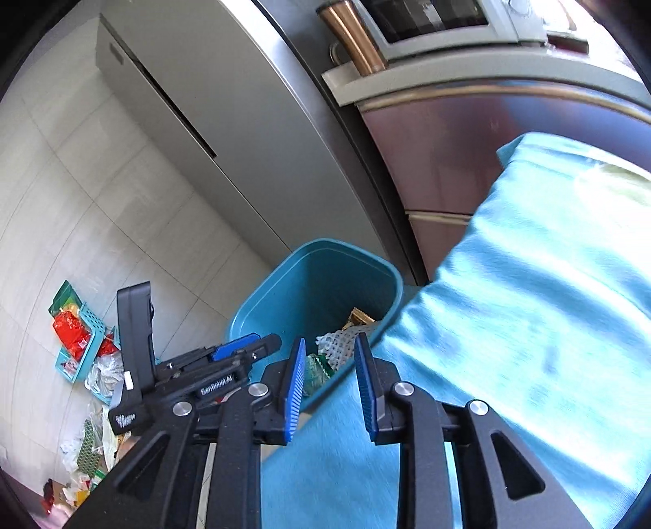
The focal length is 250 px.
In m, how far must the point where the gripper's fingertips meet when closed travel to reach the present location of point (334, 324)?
0.30

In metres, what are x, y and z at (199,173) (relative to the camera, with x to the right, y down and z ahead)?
(-0.550, -0.469, 0.910)

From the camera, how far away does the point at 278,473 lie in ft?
0.39

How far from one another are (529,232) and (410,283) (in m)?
0.75

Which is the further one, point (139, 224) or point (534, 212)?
point (139, 224)

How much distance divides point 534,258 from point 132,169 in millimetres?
1389

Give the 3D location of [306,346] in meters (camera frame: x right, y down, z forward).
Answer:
(-0.034, 0.110, 0.414)

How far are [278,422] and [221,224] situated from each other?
1.35 m

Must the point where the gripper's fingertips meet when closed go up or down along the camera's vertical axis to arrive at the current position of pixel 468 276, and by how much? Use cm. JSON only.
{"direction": "up", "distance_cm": 4.0}

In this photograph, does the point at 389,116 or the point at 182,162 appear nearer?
the point at 389,116

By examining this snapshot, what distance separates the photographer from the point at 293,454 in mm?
122

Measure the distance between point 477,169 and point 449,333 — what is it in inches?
18.02

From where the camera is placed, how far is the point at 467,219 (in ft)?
1.75

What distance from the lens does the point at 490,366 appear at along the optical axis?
0.10 m

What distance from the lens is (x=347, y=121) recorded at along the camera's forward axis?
1.612 ft

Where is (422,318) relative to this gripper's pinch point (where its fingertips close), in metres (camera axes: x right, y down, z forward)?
(0.054, -0.016, 0.007)

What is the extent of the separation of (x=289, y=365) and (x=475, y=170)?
1.723 feet

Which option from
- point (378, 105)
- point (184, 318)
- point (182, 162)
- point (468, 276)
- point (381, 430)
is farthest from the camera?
point (184, 318)

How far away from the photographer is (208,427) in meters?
0.07

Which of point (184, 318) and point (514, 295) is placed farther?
point (184, 318)

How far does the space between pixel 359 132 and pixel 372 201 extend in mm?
184

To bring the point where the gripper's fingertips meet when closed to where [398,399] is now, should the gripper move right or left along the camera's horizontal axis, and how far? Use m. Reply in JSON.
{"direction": "right", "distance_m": 0.023}

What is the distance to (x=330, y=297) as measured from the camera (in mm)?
395

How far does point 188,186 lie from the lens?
1067 mm

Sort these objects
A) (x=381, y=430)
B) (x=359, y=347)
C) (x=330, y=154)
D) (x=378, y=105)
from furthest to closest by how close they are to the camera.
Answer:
1. (x=330, y=154)
2. (x=378, y=105)
3. (x=359, y=347)
4. (x=381, y=430)

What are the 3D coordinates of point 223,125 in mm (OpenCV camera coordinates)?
(-293, -444, 566)

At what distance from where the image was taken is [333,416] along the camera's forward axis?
0.418ft
